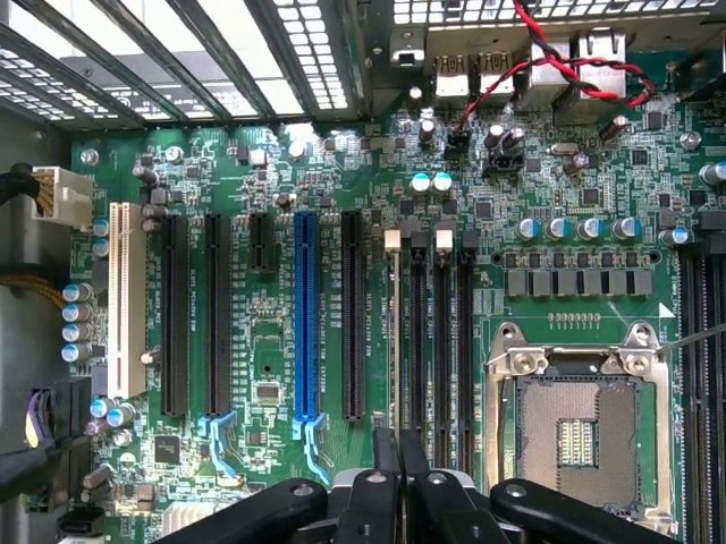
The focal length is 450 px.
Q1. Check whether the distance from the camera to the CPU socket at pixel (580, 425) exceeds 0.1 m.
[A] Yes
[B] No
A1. [A]

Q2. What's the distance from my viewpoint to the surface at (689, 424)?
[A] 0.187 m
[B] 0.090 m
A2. [A]

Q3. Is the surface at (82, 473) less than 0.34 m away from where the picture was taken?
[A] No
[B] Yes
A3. [B]

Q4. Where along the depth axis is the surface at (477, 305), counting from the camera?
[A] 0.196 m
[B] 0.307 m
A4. [A]

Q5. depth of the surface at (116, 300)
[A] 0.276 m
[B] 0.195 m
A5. [B]

